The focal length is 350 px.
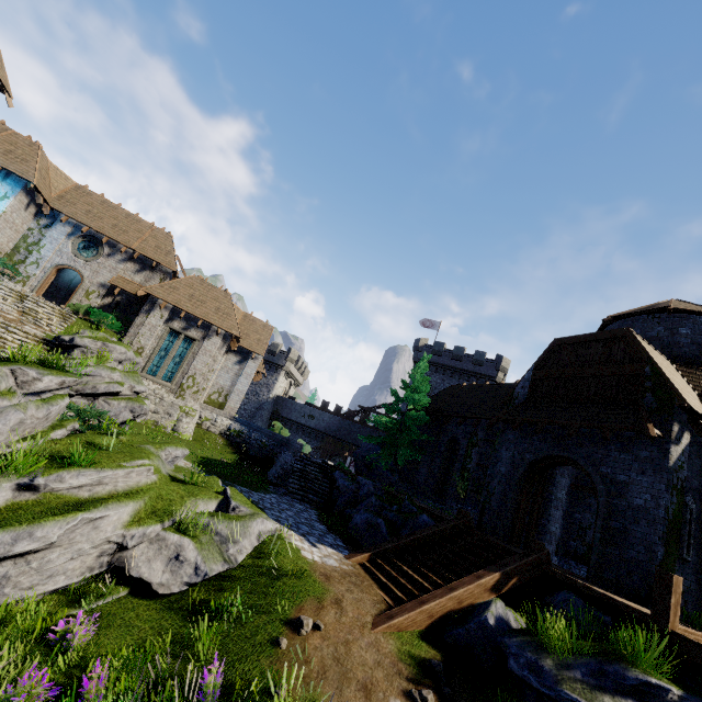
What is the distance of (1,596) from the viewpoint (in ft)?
20.0

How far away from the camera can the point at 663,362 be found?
13.2 meters

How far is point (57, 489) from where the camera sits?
24.1 ft

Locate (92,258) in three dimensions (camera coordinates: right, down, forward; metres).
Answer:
(-18.72, -6.72, 25.44)

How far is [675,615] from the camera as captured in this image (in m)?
7.25

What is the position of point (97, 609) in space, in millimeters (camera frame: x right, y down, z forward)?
(-4934, 5019, 6820)

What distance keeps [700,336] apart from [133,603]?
71.1 ft

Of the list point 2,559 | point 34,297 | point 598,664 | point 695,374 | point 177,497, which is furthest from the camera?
point 34,297

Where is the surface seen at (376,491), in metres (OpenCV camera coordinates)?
(1.18, 6.45, 16.06)

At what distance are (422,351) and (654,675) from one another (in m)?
40.1

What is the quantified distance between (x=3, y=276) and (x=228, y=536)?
79.4ft

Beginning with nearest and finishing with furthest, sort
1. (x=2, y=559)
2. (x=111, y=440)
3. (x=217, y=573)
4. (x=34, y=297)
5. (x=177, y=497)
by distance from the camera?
(x=2, y=559) < (x=217, y=573) < (x=177, y=497) < (x=111, y=440) < (x=34, y=297)

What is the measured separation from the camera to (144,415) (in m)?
17.5

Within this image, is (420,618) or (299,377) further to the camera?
(299,377)

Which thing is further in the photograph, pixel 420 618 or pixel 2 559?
pixel 420 618

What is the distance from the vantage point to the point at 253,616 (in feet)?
24.1

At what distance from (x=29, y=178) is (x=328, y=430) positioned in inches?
1468

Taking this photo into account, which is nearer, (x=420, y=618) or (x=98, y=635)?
(x=98, y=635)

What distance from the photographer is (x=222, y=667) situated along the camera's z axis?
6.26 meters

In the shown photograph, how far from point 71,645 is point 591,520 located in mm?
22624

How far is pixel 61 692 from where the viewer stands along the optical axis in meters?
5.30

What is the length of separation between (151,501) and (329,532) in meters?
7.01

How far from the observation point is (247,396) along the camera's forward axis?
162 feet
